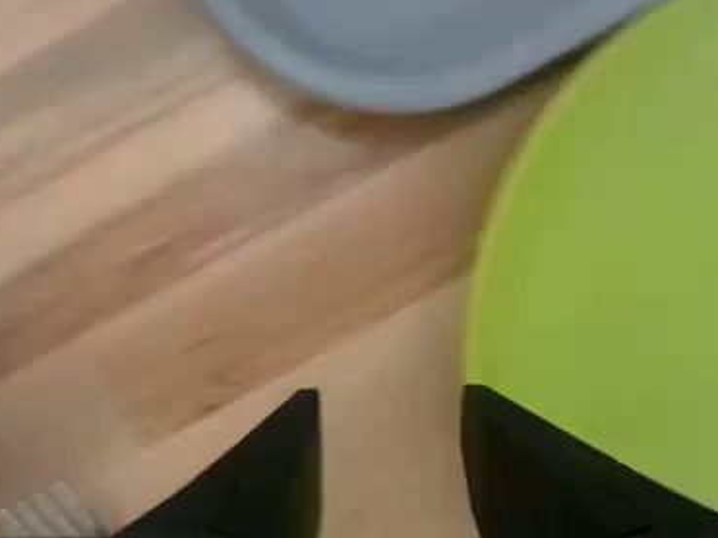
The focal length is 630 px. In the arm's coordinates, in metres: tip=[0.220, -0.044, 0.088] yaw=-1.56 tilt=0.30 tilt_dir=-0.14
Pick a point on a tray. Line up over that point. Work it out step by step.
Tray: at (424, 29)
Going straight down, the gripper lands at: (349, 345)
Gap right in the image ~ 0.026 m
Gap up in the image ~ 0.109 m
Image right, in the arm's axes = (cos(yaw), sin(yaw)) = (cos(-1.56), sin(-1.56)) = (0.011, -1.000)
Image up, in the arm's axes = (-sin(yaw), cos(yaw)) = (1.000, 0.011)
Move = gap right * image right + gap up * image up = 0.026 * (0.011, -1.000) + 0.109 * (1.000, 0.011) = (0.109, -0.025) m
Goal = tip + move = (0.220, -0.044) + (0.109, -0.025) = (0.329, -0.069) m
Distance to move = sqrt(0.109**2 + (-0.025)**2) = 0.112 m
Lined up before the move (within 0.02 m)? 0.112 >= 0.02, so no
